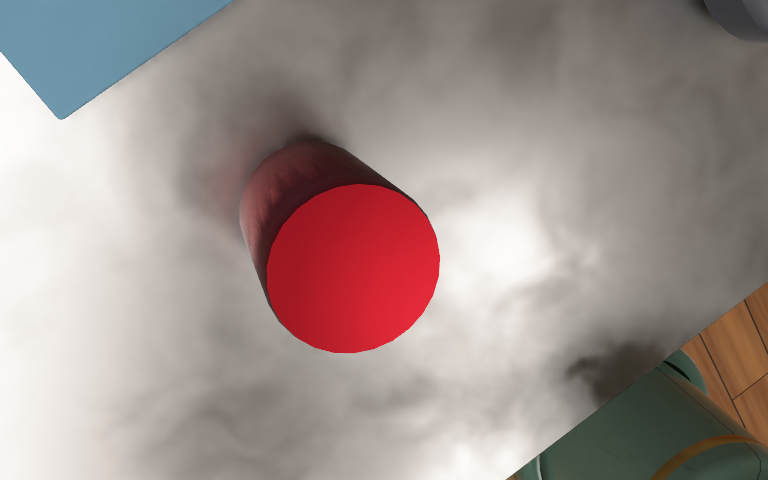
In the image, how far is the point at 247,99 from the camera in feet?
1.040

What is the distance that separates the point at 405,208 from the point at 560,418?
0.702 feet

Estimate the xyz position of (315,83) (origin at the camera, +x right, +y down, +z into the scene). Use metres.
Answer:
(-0.030, -0.069, 0.323)

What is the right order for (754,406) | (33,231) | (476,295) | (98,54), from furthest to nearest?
(754,406) → (476,295) → (33,231) → (98,54)

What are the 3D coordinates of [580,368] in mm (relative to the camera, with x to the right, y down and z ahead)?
(110, 72, 410)

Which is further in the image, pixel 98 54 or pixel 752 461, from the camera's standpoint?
pixel 752 461

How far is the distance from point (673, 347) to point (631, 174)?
112mm

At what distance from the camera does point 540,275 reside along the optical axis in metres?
0.385

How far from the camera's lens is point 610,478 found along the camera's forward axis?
2.175ft

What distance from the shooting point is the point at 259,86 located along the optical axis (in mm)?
317

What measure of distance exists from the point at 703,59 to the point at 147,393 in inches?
12.67

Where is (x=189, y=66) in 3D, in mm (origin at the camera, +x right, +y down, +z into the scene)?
(-81, -73, 306)

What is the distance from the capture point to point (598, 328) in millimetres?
406

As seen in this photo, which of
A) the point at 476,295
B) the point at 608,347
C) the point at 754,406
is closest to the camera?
the point at 476,295

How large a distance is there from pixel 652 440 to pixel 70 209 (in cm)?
54.1

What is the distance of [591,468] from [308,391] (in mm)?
419

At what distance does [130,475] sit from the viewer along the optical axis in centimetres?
35.2

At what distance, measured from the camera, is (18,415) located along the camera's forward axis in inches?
12.92

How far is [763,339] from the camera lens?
67.51 inches

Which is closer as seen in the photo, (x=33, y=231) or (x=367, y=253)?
(x=367, y=253)

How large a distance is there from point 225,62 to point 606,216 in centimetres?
20.9

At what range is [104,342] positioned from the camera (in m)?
0.330

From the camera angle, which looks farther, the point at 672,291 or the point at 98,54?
the point at 672,291
